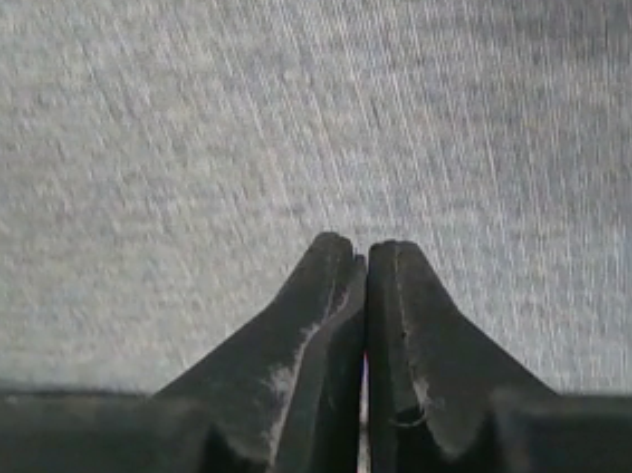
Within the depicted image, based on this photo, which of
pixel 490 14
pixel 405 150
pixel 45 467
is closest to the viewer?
pixel 45 467

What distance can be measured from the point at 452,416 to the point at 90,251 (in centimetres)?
19.9

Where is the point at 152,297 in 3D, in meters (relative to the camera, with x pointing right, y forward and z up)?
(-0.047, 0.265, -0.018)

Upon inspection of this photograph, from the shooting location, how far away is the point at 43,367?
1.009 ft

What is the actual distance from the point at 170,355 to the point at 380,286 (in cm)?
18.4

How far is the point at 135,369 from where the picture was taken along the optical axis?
11.62 inches

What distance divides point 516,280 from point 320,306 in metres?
0.130

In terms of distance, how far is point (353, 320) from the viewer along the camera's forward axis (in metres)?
0.101

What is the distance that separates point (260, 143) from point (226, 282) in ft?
0.187

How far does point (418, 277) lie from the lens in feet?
0.373

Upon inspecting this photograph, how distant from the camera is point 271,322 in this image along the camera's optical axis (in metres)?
0.098

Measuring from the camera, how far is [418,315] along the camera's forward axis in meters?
0.099

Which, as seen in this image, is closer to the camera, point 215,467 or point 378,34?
point 215,467

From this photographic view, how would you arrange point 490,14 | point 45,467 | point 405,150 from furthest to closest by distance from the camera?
point 405,150, point 490,14, point 45,467

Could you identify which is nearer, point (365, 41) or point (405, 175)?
point (365, 41)

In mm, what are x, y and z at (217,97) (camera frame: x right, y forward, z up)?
(-22, 201, 32)

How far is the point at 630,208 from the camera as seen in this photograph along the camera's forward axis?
19.6cm

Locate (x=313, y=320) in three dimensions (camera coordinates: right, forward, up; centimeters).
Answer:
(0.0, 9.8, -0.9)

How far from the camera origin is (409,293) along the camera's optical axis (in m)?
0.107

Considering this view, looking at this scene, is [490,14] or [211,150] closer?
[490,14]

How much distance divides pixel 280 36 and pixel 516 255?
0.082m

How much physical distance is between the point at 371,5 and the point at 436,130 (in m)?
0.034

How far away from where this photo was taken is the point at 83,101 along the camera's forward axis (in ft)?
0.697
